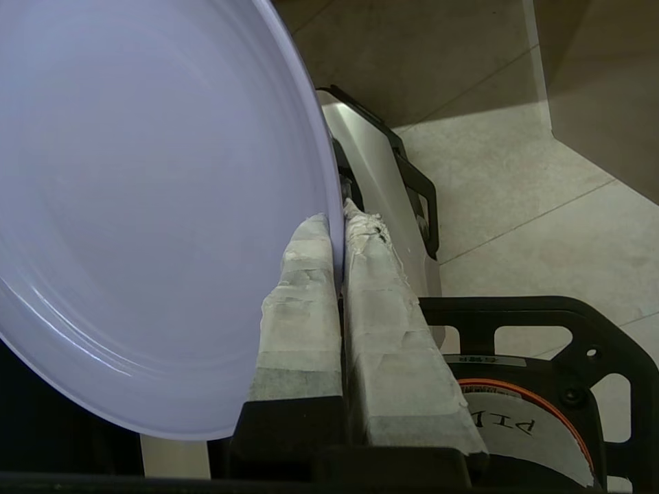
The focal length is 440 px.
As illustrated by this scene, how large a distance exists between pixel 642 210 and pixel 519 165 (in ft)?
0.902

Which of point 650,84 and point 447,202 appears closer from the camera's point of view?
point 650,84

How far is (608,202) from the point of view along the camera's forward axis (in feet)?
3.358

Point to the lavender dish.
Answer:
(100, 206)

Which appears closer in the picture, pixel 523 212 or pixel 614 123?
pixel 614 123

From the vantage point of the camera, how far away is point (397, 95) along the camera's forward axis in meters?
1.033

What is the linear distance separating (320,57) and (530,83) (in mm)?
458

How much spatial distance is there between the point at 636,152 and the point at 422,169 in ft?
1.935

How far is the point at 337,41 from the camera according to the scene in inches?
39.96

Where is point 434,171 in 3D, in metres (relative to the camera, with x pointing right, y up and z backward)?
(0.248, 0.179, -1.079)

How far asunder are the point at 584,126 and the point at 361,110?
36.5cm

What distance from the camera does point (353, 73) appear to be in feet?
3.395

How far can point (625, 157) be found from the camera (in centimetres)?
55.0

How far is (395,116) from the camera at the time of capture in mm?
1050

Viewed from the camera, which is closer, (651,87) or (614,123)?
(651,87)

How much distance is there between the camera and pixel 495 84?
98.0cm

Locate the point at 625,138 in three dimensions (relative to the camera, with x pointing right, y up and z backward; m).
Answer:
(0.341, 0.125, -0.537)

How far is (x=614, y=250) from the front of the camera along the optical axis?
3.472 ft
